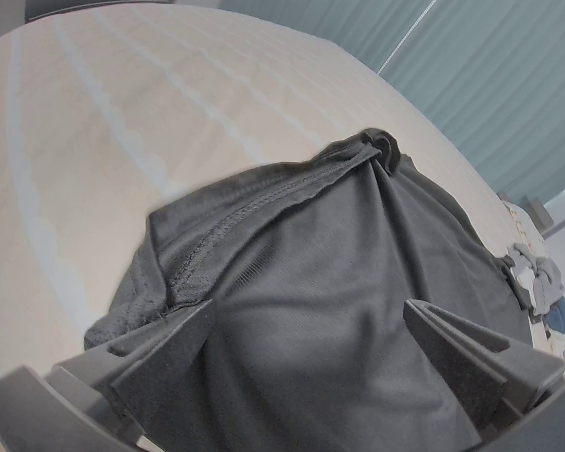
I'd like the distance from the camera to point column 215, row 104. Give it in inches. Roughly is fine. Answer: 7 in
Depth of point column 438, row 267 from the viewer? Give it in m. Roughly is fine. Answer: 0.18 m
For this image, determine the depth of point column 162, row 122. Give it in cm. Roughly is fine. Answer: 14 cm
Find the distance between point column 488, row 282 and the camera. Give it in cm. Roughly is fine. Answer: 22 cm
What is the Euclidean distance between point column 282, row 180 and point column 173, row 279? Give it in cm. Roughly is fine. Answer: 10 cm
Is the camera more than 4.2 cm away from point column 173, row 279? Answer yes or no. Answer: yes
